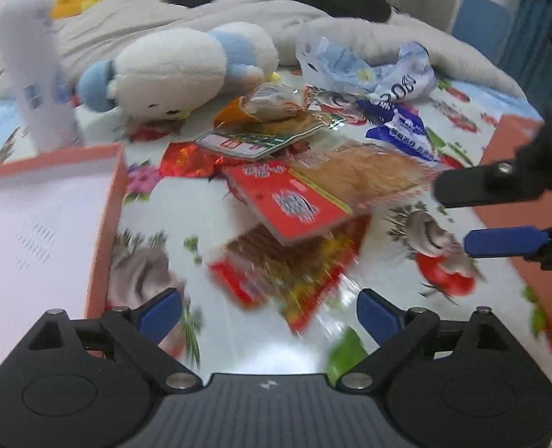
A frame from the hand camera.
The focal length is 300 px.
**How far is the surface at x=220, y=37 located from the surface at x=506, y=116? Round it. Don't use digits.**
Thirteen inches.

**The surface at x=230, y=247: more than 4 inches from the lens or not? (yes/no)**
Yes.

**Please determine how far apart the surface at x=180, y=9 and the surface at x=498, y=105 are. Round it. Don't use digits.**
Thirty-three inches.

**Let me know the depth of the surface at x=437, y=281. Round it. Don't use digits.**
Nine inches.

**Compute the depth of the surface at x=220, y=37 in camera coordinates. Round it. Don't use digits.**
Twelve inches.

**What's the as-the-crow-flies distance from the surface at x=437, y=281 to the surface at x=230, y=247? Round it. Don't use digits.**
Seven inches.

